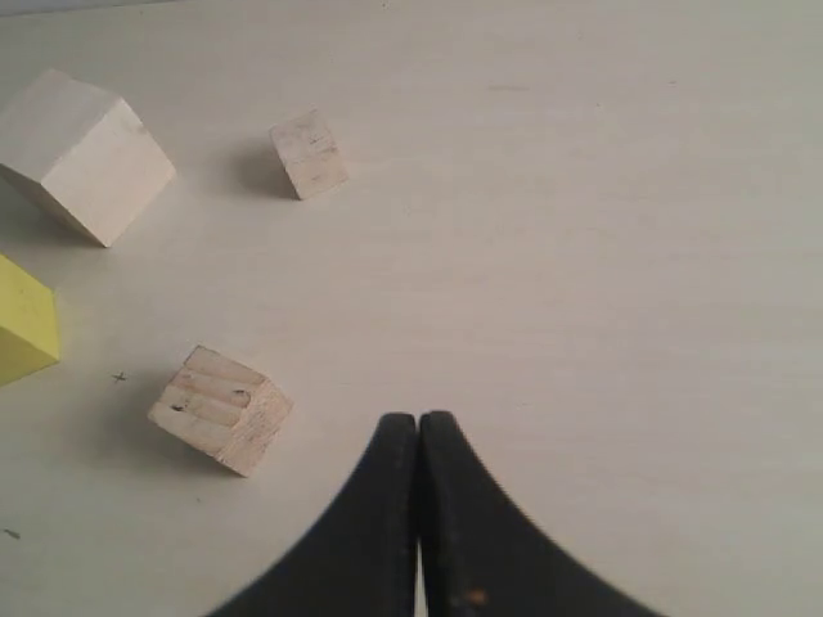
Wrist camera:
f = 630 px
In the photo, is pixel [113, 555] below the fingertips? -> yes
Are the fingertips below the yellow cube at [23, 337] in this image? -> yes
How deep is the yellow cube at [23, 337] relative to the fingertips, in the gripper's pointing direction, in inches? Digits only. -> 10.6
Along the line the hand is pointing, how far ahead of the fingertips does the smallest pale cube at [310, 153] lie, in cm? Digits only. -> 34.7
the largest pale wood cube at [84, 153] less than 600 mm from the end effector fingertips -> yes
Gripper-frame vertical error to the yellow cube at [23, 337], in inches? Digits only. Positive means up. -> -3.9
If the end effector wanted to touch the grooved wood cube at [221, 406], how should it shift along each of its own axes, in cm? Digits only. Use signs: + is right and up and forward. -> [-10.2, -11.0, 20.2]
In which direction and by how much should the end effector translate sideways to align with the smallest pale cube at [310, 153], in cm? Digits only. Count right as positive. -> -6.7
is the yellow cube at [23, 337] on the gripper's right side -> no
